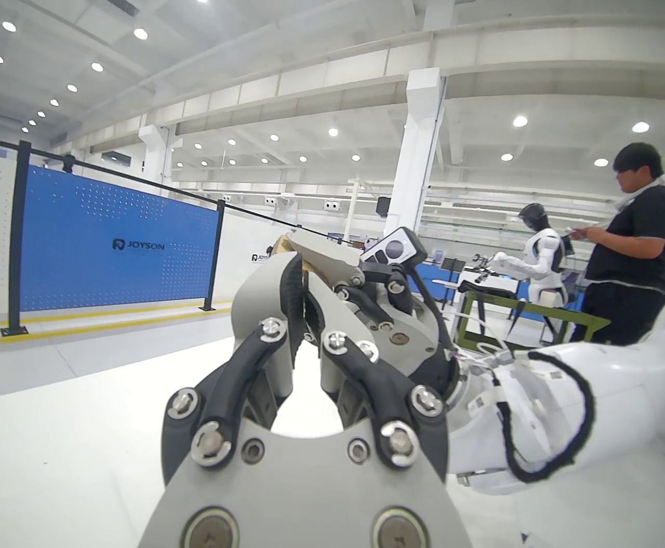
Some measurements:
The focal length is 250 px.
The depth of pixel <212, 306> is 2.70 metres.
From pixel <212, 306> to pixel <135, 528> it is 2.69 metres.
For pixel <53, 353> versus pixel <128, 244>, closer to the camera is pixel <53, 353>.
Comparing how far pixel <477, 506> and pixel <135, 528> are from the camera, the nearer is pixel <135, 528>.
